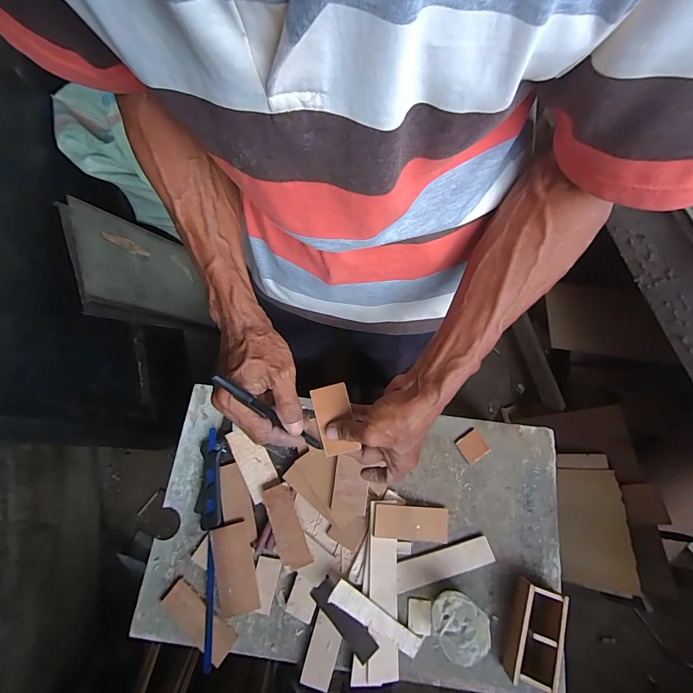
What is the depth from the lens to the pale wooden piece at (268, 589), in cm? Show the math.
Opposite edges: (271, 557), (258, 613)
Real size across the line of sight: about 7.9 cm
Size in pixels = sqrt((271 - 258)^2 + (613 - 557)^2) = 57 px
Focal length: about 360 px
Distance = focal length * real size / size in pixels = 360 * 7.9 / 57 = 49.9 cm
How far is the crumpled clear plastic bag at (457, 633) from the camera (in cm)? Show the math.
Opposite edges: (461, 592), (461, 666)
Real size across the line of sight: about 9.4 cm
Size in pixels = 666 - 592 = 74 px
Distance = focal length * real size / size in pixels = 360 * 9.4 / 74 = 45.7 cm
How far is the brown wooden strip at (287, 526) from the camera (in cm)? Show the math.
Opposite edges: (274, 485), (299, 568)
Real size across the line of sight: about 12.1 cm
Size in pixels = sqrt((299 - 274)^2 + (568 - 485)^2) = 87 px
Distance = focal length * real size / size in pixels = 360 * 12.1 / 87 = 50.1 cm
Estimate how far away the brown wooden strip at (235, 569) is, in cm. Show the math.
Opposite edges: (227, 524), (240, 615)
Real size across the line of sight: about 12.6 cm
Size in pixels = sqrt((240 - 227)^2 + (615 - 524)^2) = 92 px
Distance = focal length * real size / size in pixels = 360 * 12.6 / 92 = 49.3 cm
